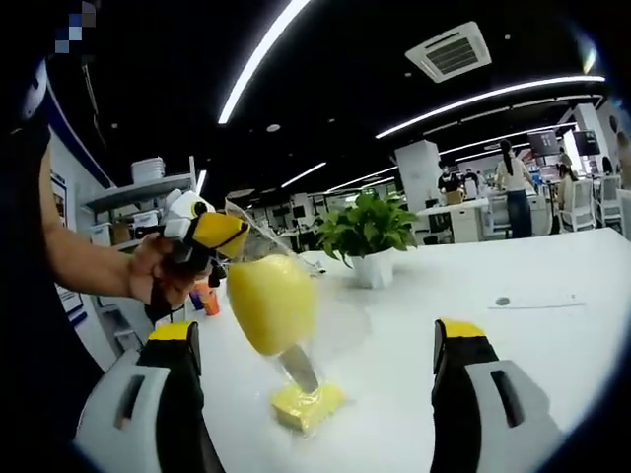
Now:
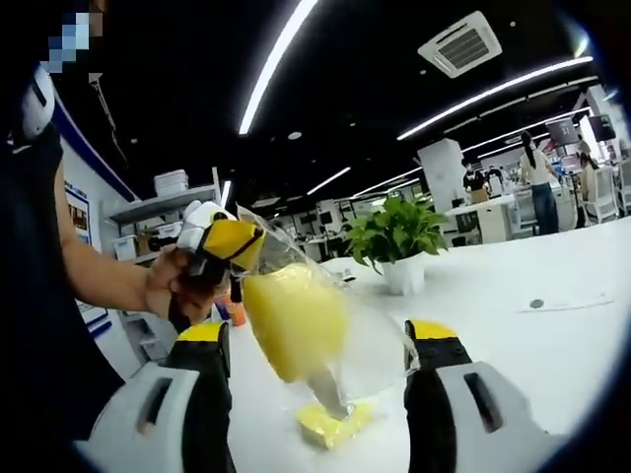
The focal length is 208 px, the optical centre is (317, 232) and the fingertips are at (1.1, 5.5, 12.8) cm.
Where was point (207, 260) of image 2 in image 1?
[193, 248]
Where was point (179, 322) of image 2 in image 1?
[158, 310]
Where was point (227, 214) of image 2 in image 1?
[206, 204]
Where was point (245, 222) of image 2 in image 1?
[232, 216]
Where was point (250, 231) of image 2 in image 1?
[238, 224]
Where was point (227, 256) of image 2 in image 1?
[213, 246]
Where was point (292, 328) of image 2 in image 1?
[274, 315]
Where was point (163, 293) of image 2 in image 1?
[145, 278]
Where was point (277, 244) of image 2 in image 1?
[259, 237]
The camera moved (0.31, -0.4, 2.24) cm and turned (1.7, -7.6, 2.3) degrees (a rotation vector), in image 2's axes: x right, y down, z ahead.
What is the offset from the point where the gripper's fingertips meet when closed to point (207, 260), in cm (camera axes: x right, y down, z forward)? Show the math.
Same point in image 1: (193, 248)
Lens distortion: too large to triangulate
Depth ~ 16.4 cm
Right of the camera ~ -9.7 cm
Down from the camera ~ 2.5 cm
From the fingertips = (right, down, depth) - fingertips = (-9.7, 2.5, 16.4) - (1.1, 5.5, 12.8) = (-10.8, -3.0, 3.6) cm
Is that point where the fingertips would close? no
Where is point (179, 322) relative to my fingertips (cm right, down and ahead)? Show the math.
Same point in image 1: (158, 310)
Lens distortion: too large to triangulate
Depth ~ 19.8 cm
Right of the camera ~ -17.0 cm
Down from the camera ~ 11.2 cm
From the fingertips = (right, down, depth) - fingertips = (-17.0, 11.2, 19.8) - (1.1, 5.5, 12.8) = (-18.1, 5.7, 7.0) cm
Is that point where the fingertips would close? no
